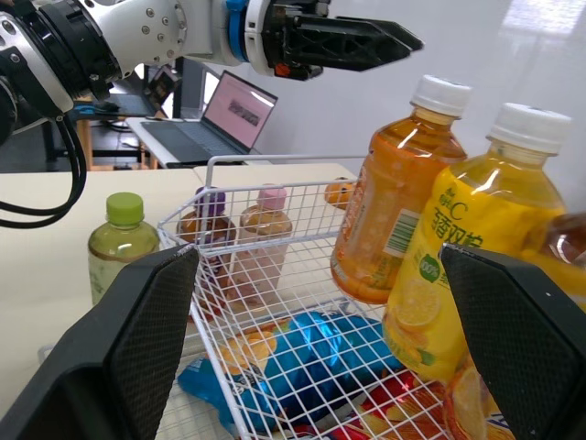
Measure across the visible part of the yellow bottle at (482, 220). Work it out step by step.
Physical span ≈ 16.6 cm
Endpoints: (393, 352), (555, 114)
Span in pixels = sqrt((555 - 393)^2 + (352 - 114)^2) = 288 px
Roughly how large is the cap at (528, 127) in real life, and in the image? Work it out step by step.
Physical span ≈ 3.3 cm
Endpoints: (497, 119), (567, 137)
Span in pixels = sqrt((567 - 497)^2 + (137 - 119)^2) = 72 px
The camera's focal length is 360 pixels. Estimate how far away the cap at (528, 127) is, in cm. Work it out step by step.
Distance from the camera = focal length * physical span / span in pixels = 360 * 3.3 / 72 = 16.5 cm
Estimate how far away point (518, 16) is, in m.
0.675
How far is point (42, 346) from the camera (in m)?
0.348
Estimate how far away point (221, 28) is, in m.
0.277
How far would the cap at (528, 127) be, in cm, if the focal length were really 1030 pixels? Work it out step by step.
Distance from the camera = focal length * physical span / span in pixels = 1030 * 3.3 / 72 = 47.2 cm
